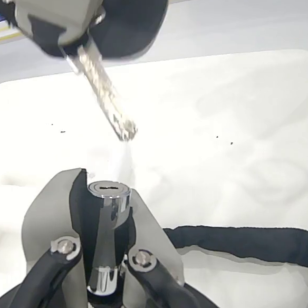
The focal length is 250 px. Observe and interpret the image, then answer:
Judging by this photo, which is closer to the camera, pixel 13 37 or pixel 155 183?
pixel 155 183

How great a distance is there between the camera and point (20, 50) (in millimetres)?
2354

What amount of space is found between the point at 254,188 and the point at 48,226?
0.794ft

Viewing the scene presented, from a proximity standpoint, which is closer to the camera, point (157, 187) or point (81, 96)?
point (157, 187)

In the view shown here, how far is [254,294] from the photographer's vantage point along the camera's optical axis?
0.666 ft

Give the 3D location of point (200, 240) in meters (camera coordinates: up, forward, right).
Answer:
(-0.078, 0.229, 0.043)

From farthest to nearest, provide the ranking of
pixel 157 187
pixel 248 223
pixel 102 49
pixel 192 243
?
pixel 157 187, pixel 248 223, pixel 192 243, pixel 102 49

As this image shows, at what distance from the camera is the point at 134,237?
0.10 meters

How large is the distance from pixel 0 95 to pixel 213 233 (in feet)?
1.54

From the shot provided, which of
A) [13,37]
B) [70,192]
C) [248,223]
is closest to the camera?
[70,192]

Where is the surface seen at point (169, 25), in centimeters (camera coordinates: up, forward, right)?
(101.8, 222.2, 11.0)

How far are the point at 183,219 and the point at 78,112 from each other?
0.25 meters

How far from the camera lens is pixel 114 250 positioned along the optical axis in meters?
0.11

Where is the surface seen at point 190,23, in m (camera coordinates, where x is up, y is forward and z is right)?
(0.998, 2.182, 0.273)

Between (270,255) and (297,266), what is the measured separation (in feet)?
0.09

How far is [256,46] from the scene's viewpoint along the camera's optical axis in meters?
1.80

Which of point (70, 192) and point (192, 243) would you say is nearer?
point (70, 192)

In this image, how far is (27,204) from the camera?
23.9 cm

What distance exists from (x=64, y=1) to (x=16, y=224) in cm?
21.8

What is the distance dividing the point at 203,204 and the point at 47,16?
23.5 centimetres

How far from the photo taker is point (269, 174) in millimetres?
299

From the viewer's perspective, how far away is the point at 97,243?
0.11 m

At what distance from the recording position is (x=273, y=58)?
0.47m
